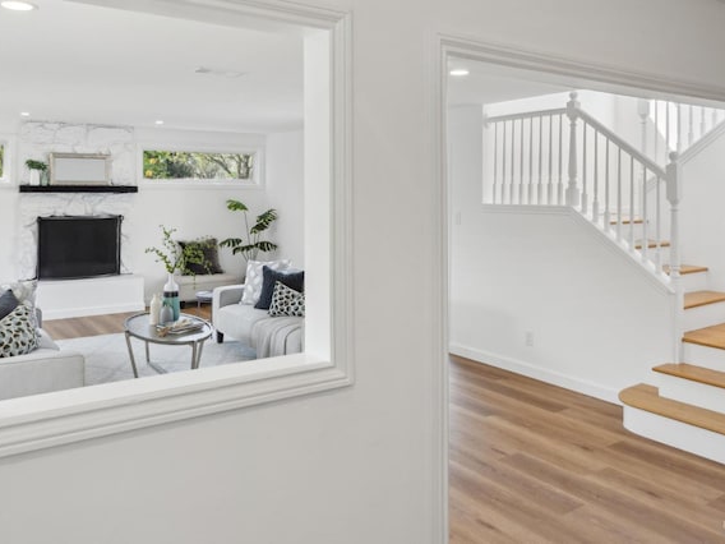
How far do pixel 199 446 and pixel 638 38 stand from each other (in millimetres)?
2434

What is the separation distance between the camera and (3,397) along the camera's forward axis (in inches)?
124

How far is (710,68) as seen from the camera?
301 cm

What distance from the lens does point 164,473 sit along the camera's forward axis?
1.69 m

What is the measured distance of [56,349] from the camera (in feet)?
13.1

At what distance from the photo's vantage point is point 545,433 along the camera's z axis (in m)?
3.86

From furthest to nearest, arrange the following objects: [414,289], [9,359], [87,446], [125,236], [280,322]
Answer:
[125,236] > [280,322] > [9,359] > [414,289] > [87,446]

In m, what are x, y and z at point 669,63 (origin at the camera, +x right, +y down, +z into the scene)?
(1.40, -0.95, 2.80)

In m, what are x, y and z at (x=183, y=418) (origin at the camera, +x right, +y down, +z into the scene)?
(-0.50, 0.41, 1.70)

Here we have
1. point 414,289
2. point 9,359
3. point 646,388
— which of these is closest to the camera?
point 414,289

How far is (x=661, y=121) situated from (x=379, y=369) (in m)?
4.42

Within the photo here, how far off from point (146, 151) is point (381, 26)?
7.29 m

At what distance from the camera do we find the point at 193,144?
8813mm

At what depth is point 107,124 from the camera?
7.89 meters

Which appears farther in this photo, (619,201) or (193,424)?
(619,201)

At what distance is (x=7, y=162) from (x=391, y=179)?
23.4ft

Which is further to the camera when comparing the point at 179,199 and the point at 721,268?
the point at 179,199

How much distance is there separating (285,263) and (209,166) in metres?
3.75

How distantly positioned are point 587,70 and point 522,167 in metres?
2.76

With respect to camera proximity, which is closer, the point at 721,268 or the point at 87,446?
the point at 87,446

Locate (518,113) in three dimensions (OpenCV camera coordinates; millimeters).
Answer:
(1417, -1441, 5548)

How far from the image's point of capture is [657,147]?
17.8 feet

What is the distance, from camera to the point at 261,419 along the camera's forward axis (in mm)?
1834
